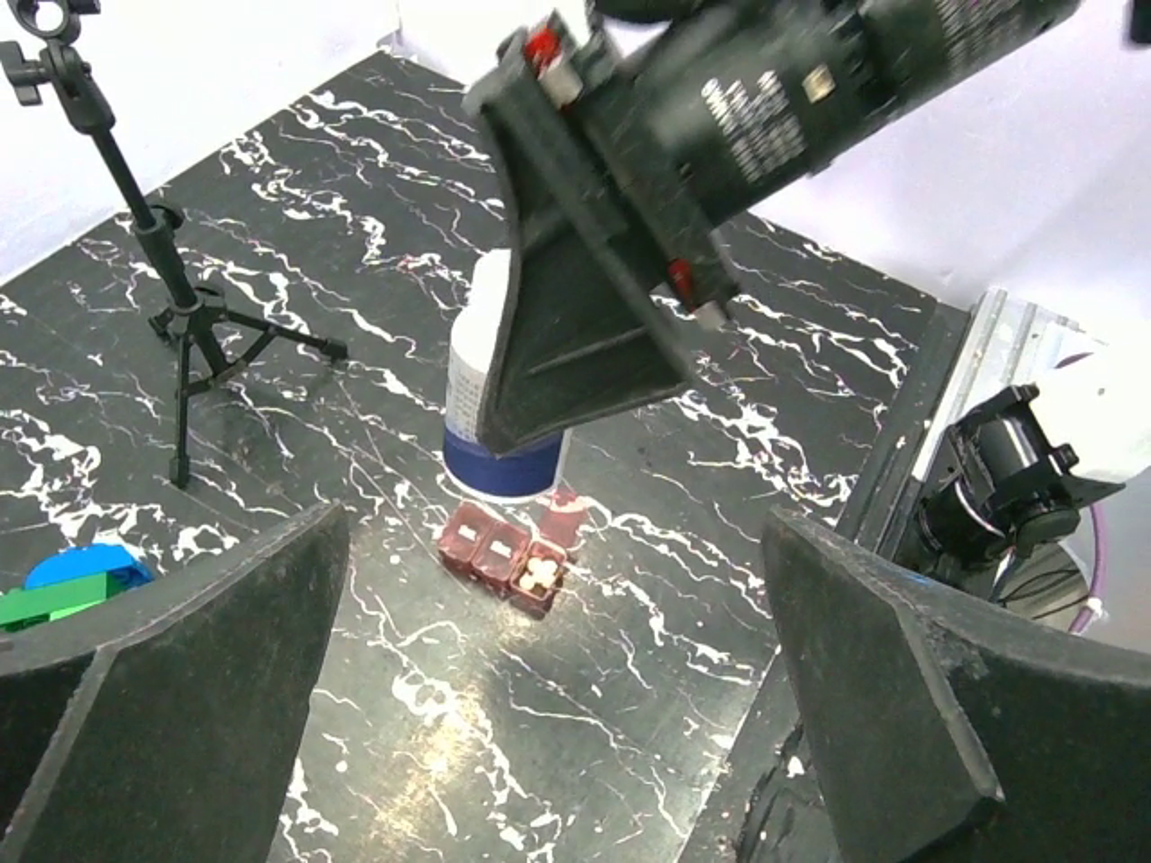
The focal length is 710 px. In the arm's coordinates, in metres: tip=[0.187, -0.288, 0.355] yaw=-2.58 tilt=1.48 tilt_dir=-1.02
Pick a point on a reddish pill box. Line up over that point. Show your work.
Reddish pill box: pixel (533, 597)
Where the gripper would land: (509, 784)
Offset right in the picture ≈ 0.011 m
Offset up in the picture ≈ 0.113 m
Picture right, in the arm's axes = (cos(yaw), sin(yaw)) = (cos(-2.58), sin(-2.58)) = (-0.846, -0.533)
Picture up, in the arm's axes = (-sin(yaw), cos(yaw)) = (0.533, -0.846)
Move = offset right × picture right + offset up × picture up = 0.011 × (-0.846, -0.533) + 0.113 × (0.533, -0.846) = (0.051, -0.101) m
Target = tip + move = (0.187, -0.288) + (0.051, -0.101) = (0.238, -0.389) m
Distance to move = √(0.051² + (-0.101)²) = 0.113 m
Lined up to begin with (within 0.02 m)? 0.113 ≥ 0.02, so no
